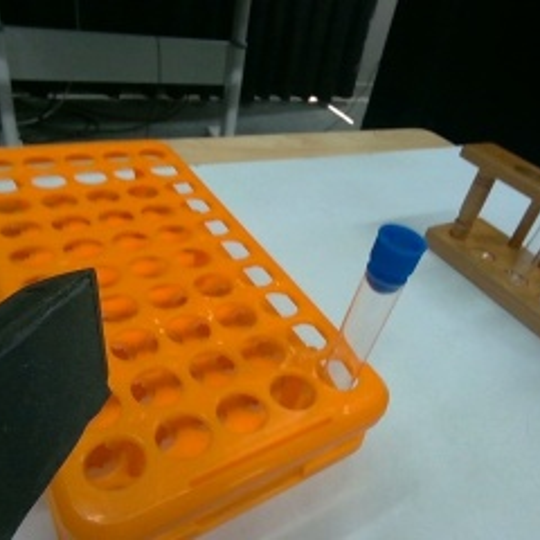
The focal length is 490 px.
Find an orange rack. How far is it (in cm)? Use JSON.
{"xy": [221, 421], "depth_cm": 17.3}
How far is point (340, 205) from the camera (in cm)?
41.7
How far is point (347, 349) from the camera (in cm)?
18.3
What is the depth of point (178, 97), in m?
2.21
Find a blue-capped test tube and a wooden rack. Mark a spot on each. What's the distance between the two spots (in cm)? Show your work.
Blue-capped test tube: pixel (397, 250), depth ≈ 15.3 cm
Wooden rack: pixel (471, 244), depth ≈ 37.9 cm
Difference in the image plane ≈ 10.5 cm
Depth difference = 37.9 − 15.3 = 22.6 cm
Distance = √(difference in the image plane² + depth difference²) = √(10.5² + 22.6²) = 24.9 cm
